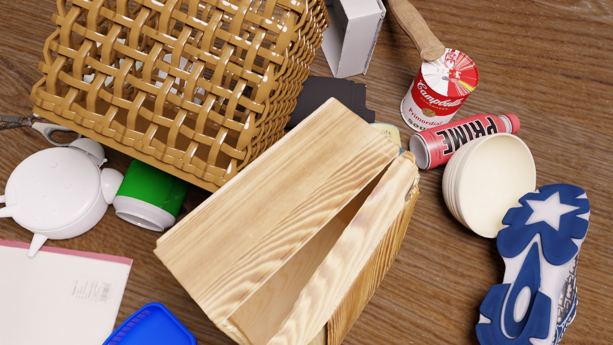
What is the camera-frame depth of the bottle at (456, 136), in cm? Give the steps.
Edges: (413, 153), (519, 121)
True size across the view ≈ 17.8 cm
Size in the image = sqrt((519 - 413)^2 + (153 - 121)^2) = 111 px
Focal length ≈ 440 px
Depth = focal length * true size / size in the image = 440 * 17.8 / 111 = 70.6 cm
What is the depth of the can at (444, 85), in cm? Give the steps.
Edges: (465, 54), (409, 126)
True size across the view ≈ 14.6 cm
Size in the image = sqrt((465 - 409)^2 + (126 - 54)^2) = 91 px
Depth = focal length * true size / size in the image = 440 * 14.6 / 91 = 70.6 cm
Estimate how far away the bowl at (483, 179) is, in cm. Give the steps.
Edges: (521, 139), (455, 218)
True size across the view ≈ 15.3 cm
Size in the image = sqrt((521 - 455)^2 + (218 - 139)^2) = 103 px
Depth = focal length * true size / size in the image = 440 * 15.3 / 103 = 65.4 cm
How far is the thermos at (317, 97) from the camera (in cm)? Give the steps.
Edges: (284, 127), (374, 120)
True size across the view ≈ 14.3 cm
Size in the image = sqrt((374 - 284)^2 + (127 - 120)^2) = 90 px
Depth = focal length * true size / size in the image = 440 * 14.3 / 90 = 69.9 cm
